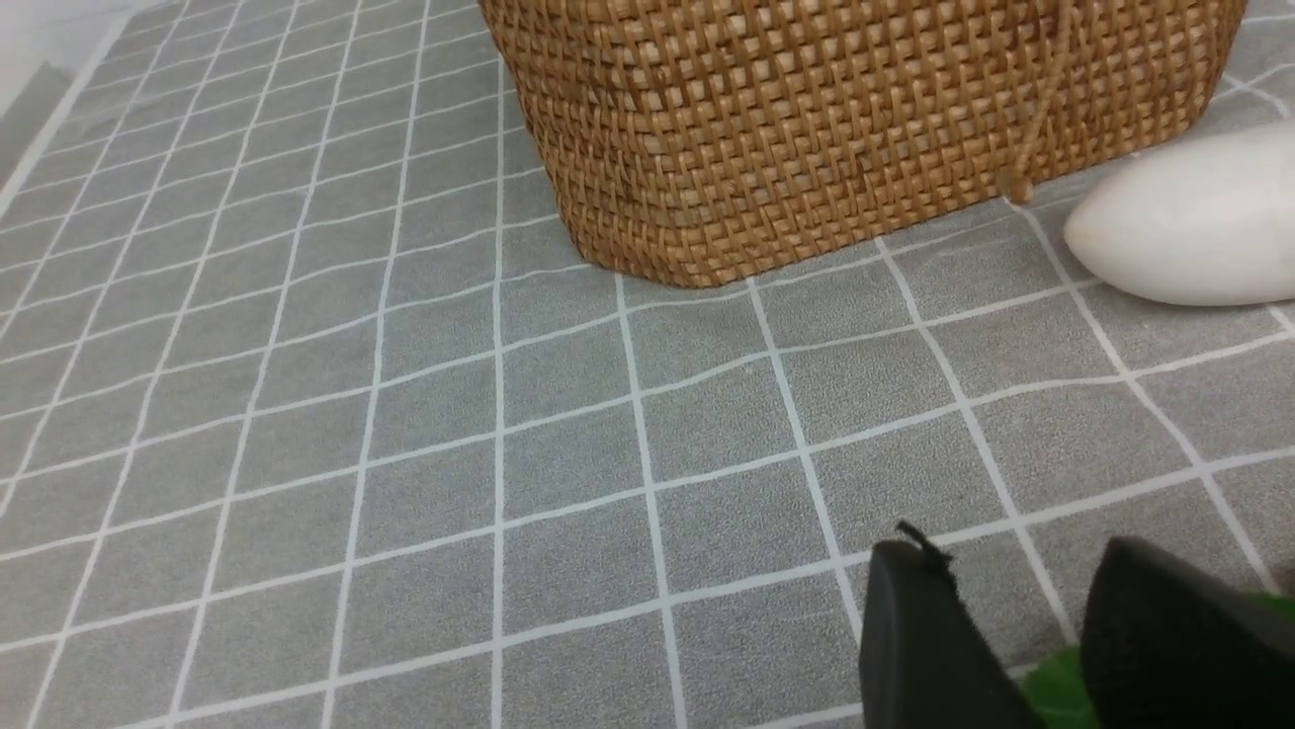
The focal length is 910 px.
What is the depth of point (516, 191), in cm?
41.9
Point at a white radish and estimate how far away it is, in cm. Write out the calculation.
Position in the image: (1193, 227)
Edges: (1179, 143), (1179, 304)
Span in the image = 304 - 143 = 161 px
True span ~ 5.0 cm
Distance = focal length * true span / span in the image = 910 * 5.0 / 161 = 28.3 cm
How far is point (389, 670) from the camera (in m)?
0.263
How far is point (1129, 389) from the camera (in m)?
0.267
